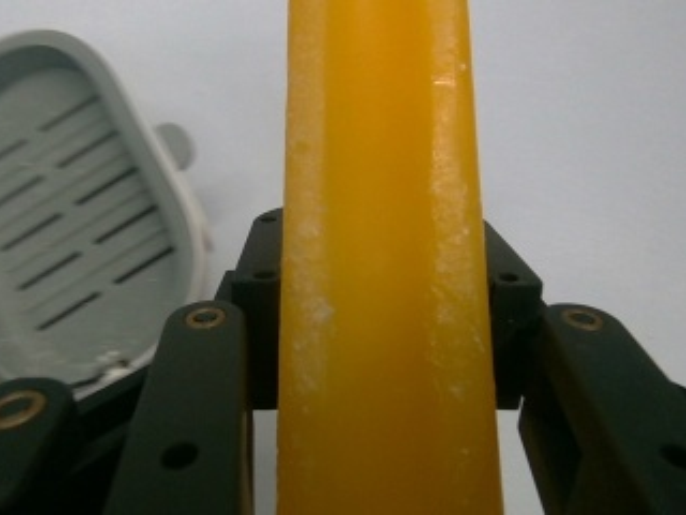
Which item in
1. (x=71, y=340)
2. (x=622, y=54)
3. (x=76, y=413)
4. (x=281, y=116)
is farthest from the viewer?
(x=622, y=54)

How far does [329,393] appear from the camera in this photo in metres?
0.070

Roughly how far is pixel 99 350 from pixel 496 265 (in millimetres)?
129

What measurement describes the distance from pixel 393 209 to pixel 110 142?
13.2 cm

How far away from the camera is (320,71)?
0.080 meters

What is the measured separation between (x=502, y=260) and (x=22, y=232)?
16.3 centimetres

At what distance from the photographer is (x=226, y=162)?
212 mm

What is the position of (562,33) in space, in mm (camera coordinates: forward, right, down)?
(262, 124, -127)

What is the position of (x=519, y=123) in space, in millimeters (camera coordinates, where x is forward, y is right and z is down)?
(244, 92, -70)

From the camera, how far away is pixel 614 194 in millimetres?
243

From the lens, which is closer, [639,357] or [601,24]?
[639,357]

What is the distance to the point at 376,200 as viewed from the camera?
7.5cm

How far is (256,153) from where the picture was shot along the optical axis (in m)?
0.215

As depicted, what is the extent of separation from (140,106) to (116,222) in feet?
0.259

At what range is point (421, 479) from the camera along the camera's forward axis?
6.7cm

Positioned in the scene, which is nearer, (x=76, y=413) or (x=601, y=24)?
(x=76, y=413)

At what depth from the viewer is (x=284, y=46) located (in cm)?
23.3

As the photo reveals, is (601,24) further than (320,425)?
Yes

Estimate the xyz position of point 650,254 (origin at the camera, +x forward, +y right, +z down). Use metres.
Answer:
(0.238, 0.157, -0.002)

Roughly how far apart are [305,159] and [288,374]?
35 millimetres

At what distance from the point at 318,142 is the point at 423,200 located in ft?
0.066

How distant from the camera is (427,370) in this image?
7.0cm

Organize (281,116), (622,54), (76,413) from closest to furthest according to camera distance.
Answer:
1. (76,413)
2. (281,116)
3. (622,54)
